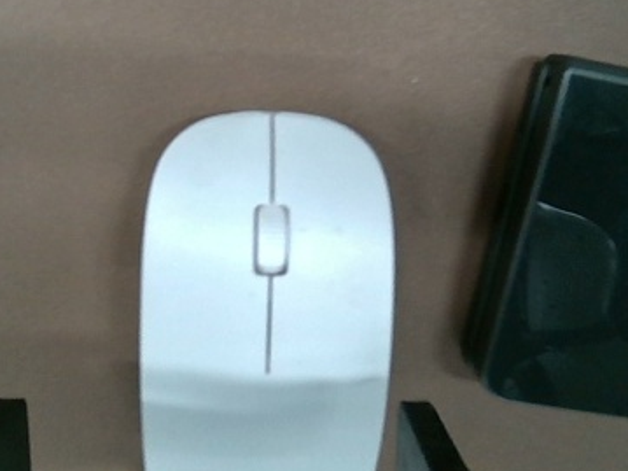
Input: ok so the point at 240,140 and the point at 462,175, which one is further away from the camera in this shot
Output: That would be the point at 462,175.
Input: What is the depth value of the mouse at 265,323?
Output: Roughly 150 mm.
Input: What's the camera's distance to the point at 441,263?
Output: I'd estimate 176 mm.
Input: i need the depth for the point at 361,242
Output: It's roughly 150 mm from the lens.
